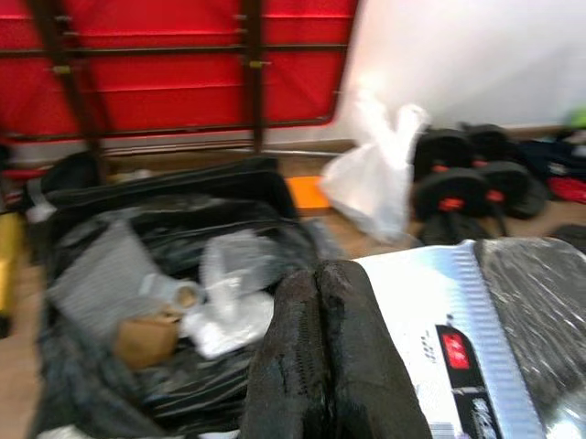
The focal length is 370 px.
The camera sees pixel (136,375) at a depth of 0.589 m.
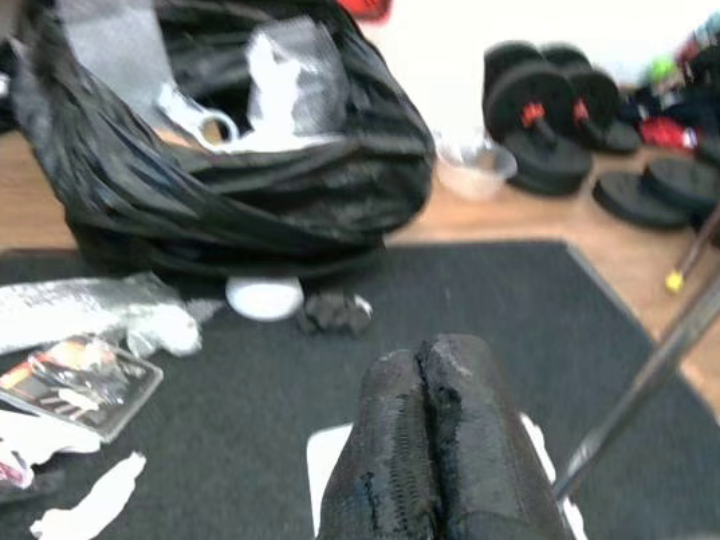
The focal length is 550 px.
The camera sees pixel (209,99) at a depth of 0.792 m.
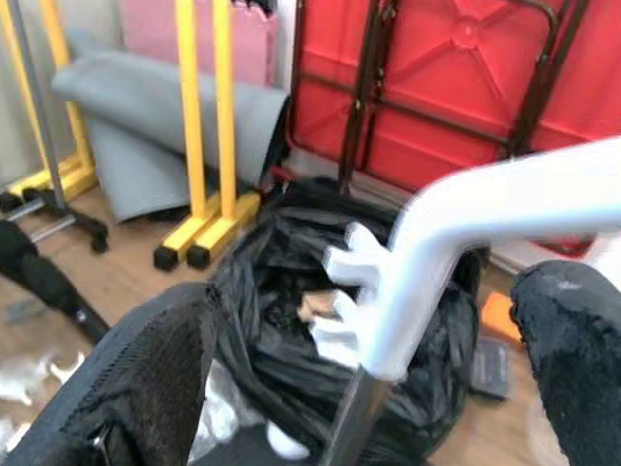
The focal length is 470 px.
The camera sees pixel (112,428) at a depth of 0.064 m.
